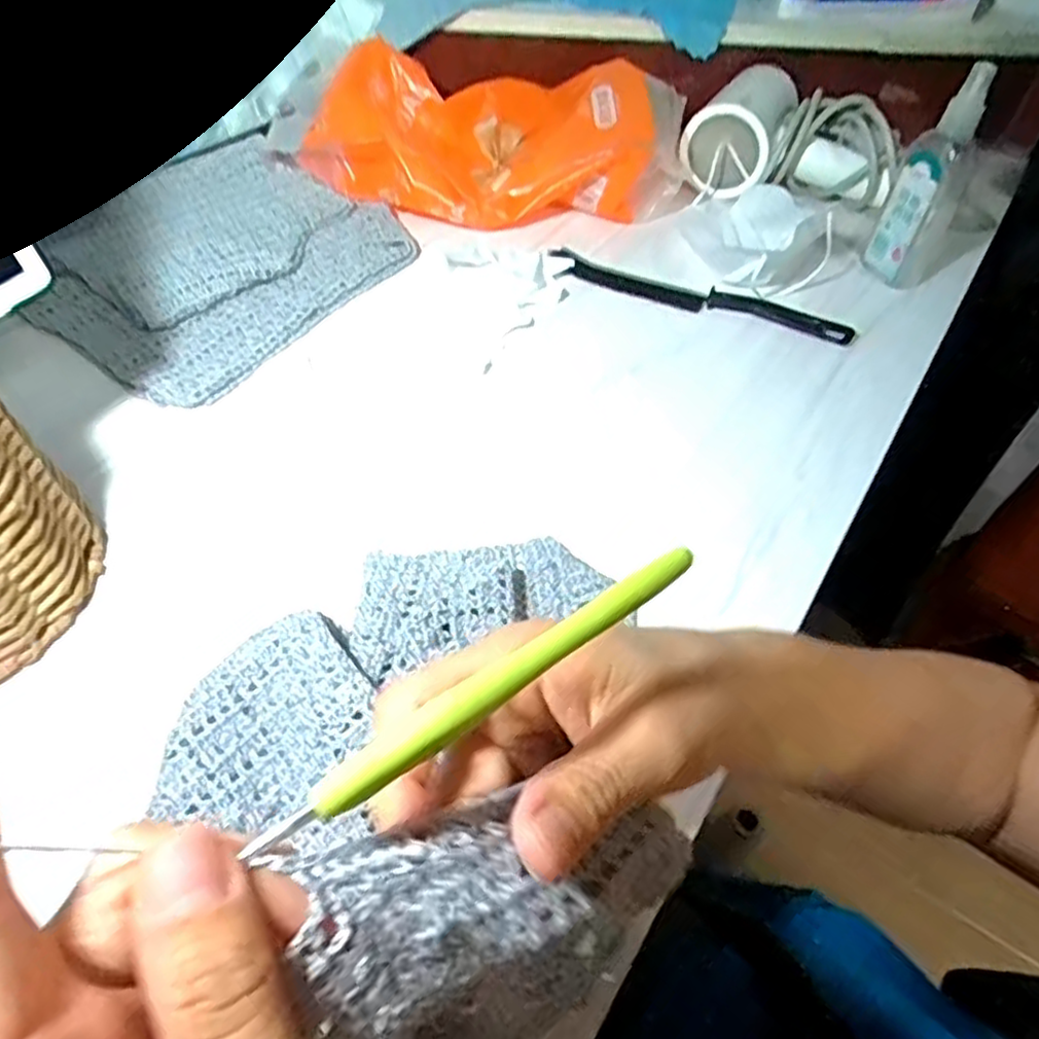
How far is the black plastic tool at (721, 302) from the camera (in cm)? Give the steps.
Edge pixels: (548, 255), (856, 334)
Real span across the view ≈ 22.9 cm
Span in pixels = √((856 − 548)² + (334 − 255)²) = 318 px
Focal length ≈ 720 px
Distance from the camera = focal length × real span / span in pixels = 720 × 22.9 / 318 = 51.8 cm
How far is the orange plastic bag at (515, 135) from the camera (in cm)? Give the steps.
Edge pixels: (303, 137), (681, 171)
Real span across the view ≈ 31.0 cm
Span in pixels = √((681 − 303)² + (171 − 137)²) = 380 px
Distance from the camera = focal length × real span / span in pixels = 720 × 31.0 / 380 = 58.7 cm
